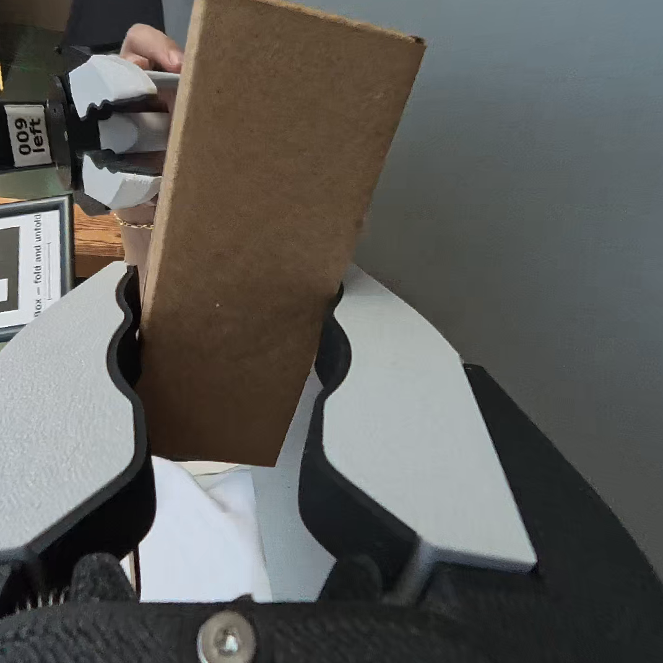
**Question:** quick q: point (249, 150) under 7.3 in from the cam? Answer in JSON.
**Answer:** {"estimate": true}

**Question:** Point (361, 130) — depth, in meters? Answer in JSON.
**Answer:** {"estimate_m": 0.094}

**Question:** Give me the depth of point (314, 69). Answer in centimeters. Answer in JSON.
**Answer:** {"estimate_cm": 8.6}

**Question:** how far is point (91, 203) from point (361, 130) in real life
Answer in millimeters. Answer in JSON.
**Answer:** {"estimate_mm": 248}

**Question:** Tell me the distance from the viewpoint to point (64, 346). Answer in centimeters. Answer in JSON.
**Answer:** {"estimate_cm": 8.7}

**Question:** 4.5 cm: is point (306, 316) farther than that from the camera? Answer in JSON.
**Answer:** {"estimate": true}

